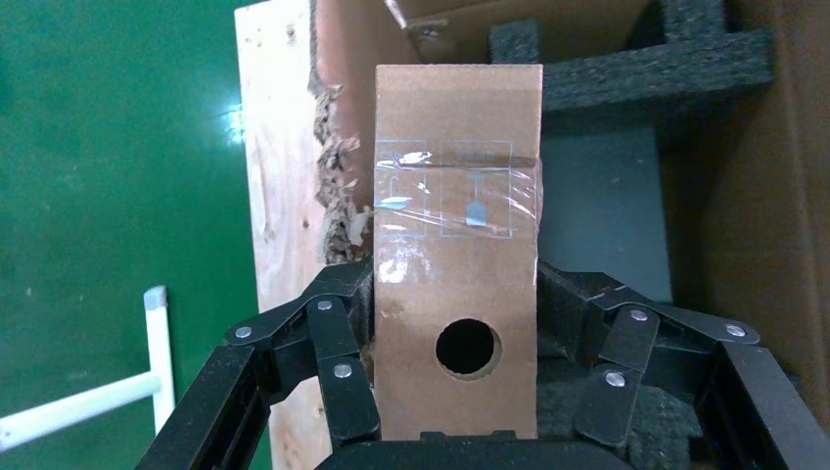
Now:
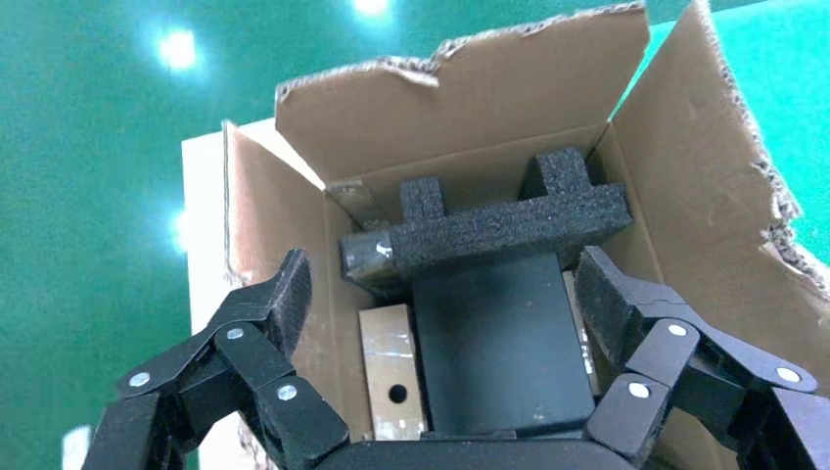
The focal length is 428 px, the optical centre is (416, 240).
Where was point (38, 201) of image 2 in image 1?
[100, 77]
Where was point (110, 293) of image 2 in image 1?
[174, 168]
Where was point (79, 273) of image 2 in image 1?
[145, 149]
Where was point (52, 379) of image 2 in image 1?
[130, 247]
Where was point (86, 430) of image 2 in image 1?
[164, 292]
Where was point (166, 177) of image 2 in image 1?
[220, 51]
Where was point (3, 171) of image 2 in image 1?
[65, 47]
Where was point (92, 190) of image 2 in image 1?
[149, 65]
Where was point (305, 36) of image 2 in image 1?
out of view
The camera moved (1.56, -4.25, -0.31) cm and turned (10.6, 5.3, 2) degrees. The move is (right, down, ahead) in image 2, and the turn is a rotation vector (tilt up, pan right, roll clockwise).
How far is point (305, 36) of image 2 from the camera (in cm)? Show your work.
In image 1: out of view, so can't triangulate
Depth by eye: about 48.1 cm
